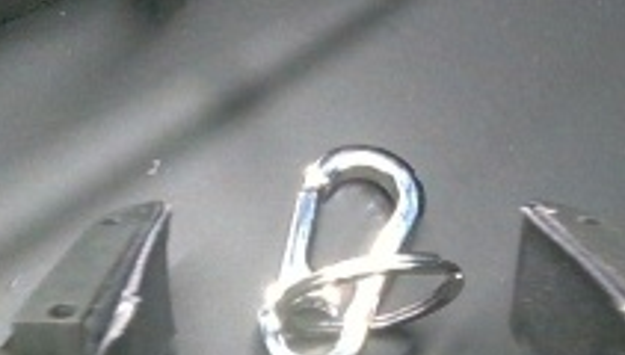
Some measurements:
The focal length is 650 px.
What is the depth value of the clip at [345, 258]?
(a) 75 millimeters
(b) 123 millimeters
Answer: (b) 123 millimeters
Estimate depth: the point at [513, 122].
(a) 148 millimeters
(b) 49 millimeters
(c) 256 millimeters
(d) 85 millimeters
Answer: (a) 148 millimeters
What's the distance to the point at [374, 187] from the camera position?
(a) 282 millimeters
(b) 63 millimeters
(c) 133 millimeters
(d) 30 millimeters
Answer: (c) 133 millimeters
Could you check if the point at [152, 116] is closer to the camera than 200 millimeters?
(a) Yes
(b) No
Answer: (a) Yes
quick q: the point at [256, 300] under 200 millimeters from the cam?
(a) No
(b) Yes
Answer: (b) Yes
Quick one: depth of the point at [1, 81]?
(a) 131 millimeters
(b) 198 millimeters
Answer: (a) 131 millimeters
How far is the point at [93, 110] from me, looking through this camera?
(a) 74 millimeters
(b) 420 millimeters
(c) 131 millimeters
(d) 235 millimeters
Answer: (c) 131 millimeters
